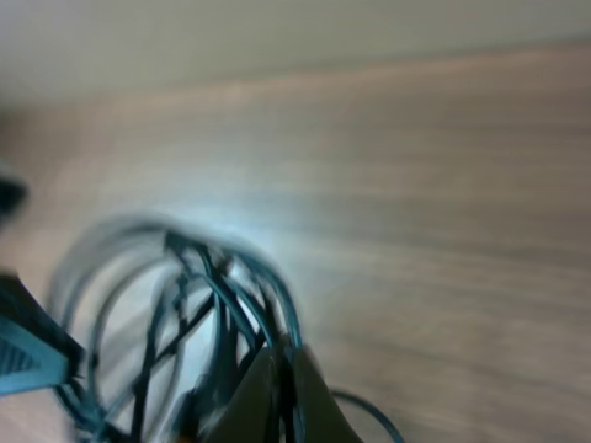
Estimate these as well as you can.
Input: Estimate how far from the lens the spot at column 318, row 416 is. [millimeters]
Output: 62 millimeters.
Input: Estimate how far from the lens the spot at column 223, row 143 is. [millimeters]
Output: 548 millimeters.
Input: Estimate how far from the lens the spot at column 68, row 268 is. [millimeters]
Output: 574 millimeters.
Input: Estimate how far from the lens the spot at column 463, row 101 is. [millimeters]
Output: 428 millimeters.
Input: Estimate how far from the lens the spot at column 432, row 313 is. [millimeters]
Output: 358 millimeters.
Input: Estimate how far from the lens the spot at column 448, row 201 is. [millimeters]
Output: 393 millimeters.
